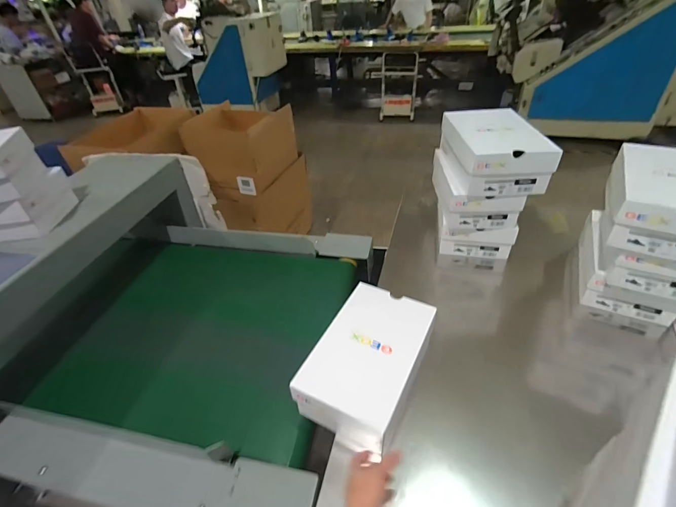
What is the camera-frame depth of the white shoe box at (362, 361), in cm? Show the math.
Opposite edges: (404, 296), (346, 449)
Physical size parallel to the image plane ≈ 32.7 cm
Apparent size = √((404 - 346)² + (449 - 296)²) = 164 px
Focal length ≈ 340 px
Depth = focal length × physical size / apparent size = 340 × 32.7 / 164 = 67.8 cm
